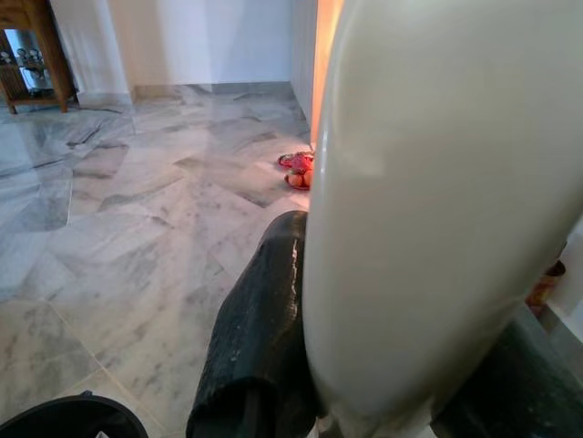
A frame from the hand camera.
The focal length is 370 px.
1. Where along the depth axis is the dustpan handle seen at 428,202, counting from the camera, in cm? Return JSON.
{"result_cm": 6.2}
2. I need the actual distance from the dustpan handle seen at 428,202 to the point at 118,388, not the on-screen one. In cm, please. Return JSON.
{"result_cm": 99.6}
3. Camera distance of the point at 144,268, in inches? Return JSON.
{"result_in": 46.4}
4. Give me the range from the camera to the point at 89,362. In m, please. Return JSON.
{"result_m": 0.913}
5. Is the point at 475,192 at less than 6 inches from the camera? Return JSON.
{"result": true}
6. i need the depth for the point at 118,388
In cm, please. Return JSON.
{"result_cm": 86.6}
